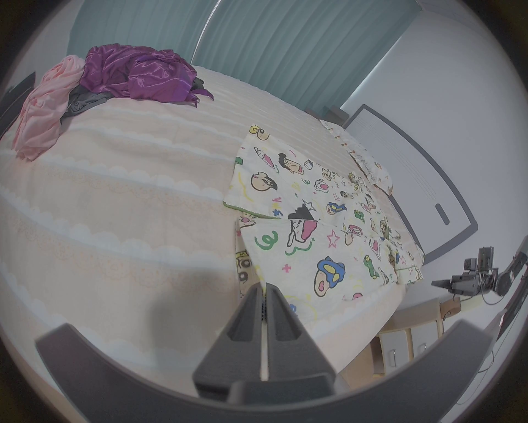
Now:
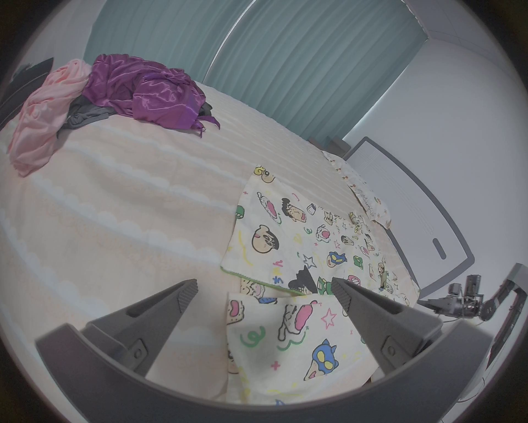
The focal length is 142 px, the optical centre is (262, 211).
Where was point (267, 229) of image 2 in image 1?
[265, 175]
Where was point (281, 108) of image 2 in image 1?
[274, 80]
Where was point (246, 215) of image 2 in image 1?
[244, 164]
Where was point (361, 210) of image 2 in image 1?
[361, 174]
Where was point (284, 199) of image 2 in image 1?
[280, 154]
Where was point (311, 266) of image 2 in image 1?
[311, 209]
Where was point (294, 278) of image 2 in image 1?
[294, 211]
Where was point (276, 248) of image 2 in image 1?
[275, 188]
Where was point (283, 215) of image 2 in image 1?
[280, 167]
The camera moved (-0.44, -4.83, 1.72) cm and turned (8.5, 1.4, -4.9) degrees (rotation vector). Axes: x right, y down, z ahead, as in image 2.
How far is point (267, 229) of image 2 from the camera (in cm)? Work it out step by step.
Same point in image 1: (265, 175)
Lens distortion: small
Corrected for the turn = (265, 175) rotated by (-8.5, -1.4, 4.9) degrees = (264, 197)
Shift in y = 197 - 229 = -32 px
Pixels from centre = 197 - 211 = -14 px
Depth = (focal length * move down - pixels from centre * move ahead) / shift = (142 * (-4.83) - (-14) * 1.72) / (-32) = (-685.86 - (-24.08)) / (-32) = -661.78 / (-32) = 20.7 cm
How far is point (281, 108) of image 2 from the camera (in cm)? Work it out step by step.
Same point in image 1: (274, 80)
Lens distortion: too large to triangulate
Depth by eye ≈ 124.0 cm
